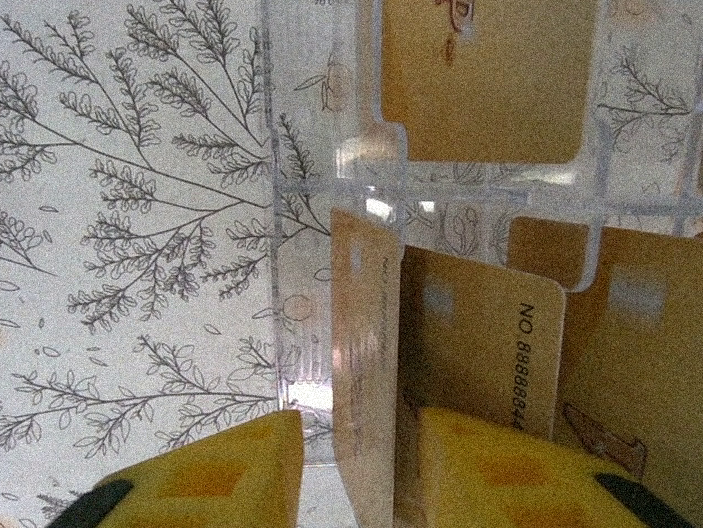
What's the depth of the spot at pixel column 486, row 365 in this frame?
8.2cm.

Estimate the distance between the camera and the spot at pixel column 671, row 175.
14.0cm.

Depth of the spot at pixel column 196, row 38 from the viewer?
11.9cm.

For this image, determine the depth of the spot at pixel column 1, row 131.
12.0cm.

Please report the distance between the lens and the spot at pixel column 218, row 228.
13.1cm.

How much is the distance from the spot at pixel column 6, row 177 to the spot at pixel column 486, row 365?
13.7cm.

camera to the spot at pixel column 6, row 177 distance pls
12.3cm.

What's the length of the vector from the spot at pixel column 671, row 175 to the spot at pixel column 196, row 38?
15.2cm.

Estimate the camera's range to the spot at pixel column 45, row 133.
12.1cm.

